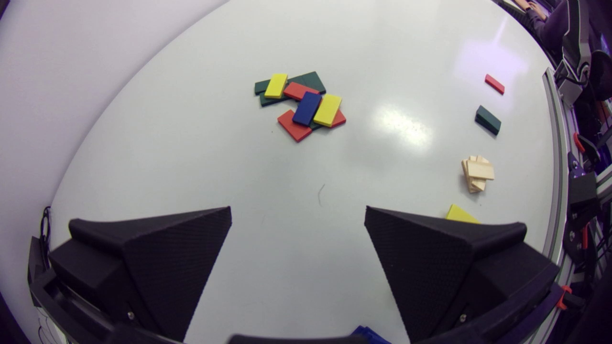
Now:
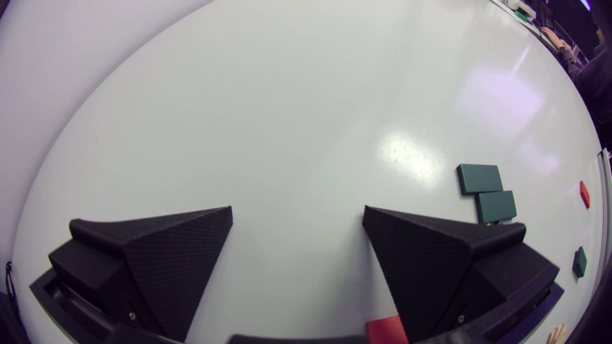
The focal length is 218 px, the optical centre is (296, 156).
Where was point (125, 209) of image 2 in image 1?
[186, 95]
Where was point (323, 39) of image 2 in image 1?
[281, 21]
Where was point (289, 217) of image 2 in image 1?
[258, 78]
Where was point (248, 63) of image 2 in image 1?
[244, 36]
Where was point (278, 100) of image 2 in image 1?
[257, 47]
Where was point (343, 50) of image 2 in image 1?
[289, 24]
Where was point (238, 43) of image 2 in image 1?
[239, 28]
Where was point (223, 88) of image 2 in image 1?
[233, 47]
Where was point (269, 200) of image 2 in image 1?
[251, 75]
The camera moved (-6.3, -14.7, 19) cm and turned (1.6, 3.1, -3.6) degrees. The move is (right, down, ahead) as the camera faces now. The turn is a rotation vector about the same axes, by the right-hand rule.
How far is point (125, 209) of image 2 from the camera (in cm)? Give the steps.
In image 1: (186, 95)
Lens distortion: too large to triangulate
Depth: about 12.8 cm
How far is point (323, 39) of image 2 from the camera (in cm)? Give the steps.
In image 1: (281, 21)
Lens distortion: too large to triangulate
Depth: about 20.0 cm
